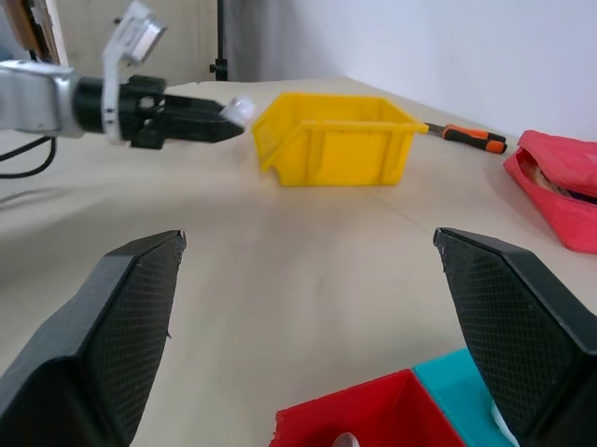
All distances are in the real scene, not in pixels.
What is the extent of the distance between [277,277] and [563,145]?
1.478ft

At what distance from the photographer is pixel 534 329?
0.06 m

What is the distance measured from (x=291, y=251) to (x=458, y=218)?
0.21 metres

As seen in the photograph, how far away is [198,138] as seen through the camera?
34.2 cm

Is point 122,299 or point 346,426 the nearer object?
point 122,299

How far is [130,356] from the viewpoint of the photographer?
0.07 m

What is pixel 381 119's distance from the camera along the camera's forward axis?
1.749ft

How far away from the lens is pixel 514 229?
41.3cm

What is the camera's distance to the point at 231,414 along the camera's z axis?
203 millimetres

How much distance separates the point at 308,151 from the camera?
0.42 meters

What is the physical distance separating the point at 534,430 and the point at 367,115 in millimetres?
519

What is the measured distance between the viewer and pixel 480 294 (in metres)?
0.08

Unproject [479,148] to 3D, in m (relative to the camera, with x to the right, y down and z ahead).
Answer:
(0.324, -0.127, 0.638)

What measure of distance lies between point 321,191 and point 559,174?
0.888 feet

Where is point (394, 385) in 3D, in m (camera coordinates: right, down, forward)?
(0.055, 0.090, 0.202)

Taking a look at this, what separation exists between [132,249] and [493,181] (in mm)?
553

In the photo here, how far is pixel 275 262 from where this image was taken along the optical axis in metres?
0.32

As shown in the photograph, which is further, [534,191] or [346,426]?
[534,191]

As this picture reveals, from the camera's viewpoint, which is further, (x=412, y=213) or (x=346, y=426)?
(x=412, y=213)

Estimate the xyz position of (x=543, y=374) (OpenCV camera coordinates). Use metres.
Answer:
(0.042, 0.026, 0.062)

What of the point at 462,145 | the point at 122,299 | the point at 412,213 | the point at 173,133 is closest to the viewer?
the point at 122,299

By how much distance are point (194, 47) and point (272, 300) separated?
991mm

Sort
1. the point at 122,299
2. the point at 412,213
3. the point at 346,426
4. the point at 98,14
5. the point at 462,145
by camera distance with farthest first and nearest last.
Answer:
the point at 98,14 > the point at 462,145 > the point at 412,213 > the point at 346,426 > the point at 122,299
